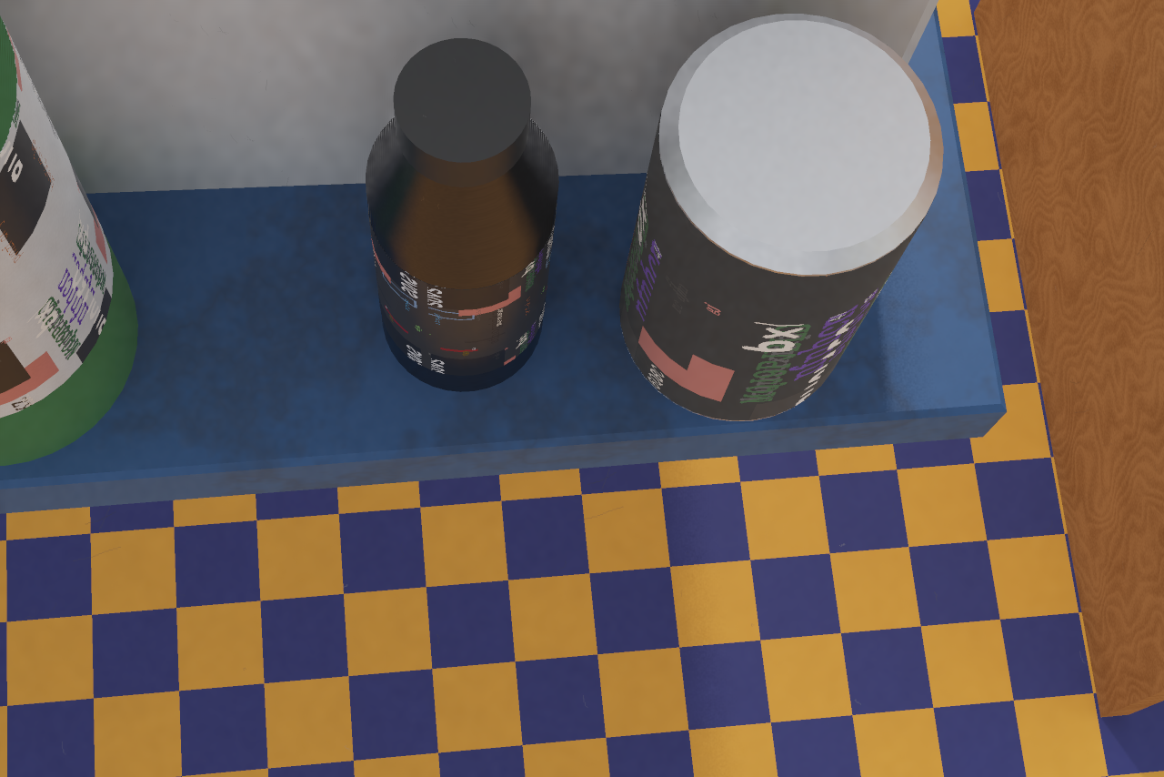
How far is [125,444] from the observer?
51.6 centimetres

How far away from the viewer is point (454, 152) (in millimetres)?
400

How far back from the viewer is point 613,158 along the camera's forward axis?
54.0 cm

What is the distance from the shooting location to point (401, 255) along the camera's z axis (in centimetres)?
44.1

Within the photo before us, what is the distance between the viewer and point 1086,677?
1284mm

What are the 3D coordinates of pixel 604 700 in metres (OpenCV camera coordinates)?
(0.015, 0.212, 1.259)

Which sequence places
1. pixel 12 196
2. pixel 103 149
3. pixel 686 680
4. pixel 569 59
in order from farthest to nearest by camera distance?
pixel 686 680 → pixel 103 149 → pixel 569 59 → pixel 12 196

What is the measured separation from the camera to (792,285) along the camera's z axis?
423 millimetres

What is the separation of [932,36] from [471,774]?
2.568 feet

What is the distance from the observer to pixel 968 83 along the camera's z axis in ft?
4.658

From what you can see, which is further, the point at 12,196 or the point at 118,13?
the point at 118,13

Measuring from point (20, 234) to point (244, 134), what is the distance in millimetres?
112

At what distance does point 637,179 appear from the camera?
550 mm

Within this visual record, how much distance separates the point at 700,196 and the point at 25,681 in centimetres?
94.5

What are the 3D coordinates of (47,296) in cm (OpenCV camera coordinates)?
(-12.6, -2.2, 43.7)

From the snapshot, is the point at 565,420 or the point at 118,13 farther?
the point at 565,420

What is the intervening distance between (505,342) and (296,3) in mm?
107
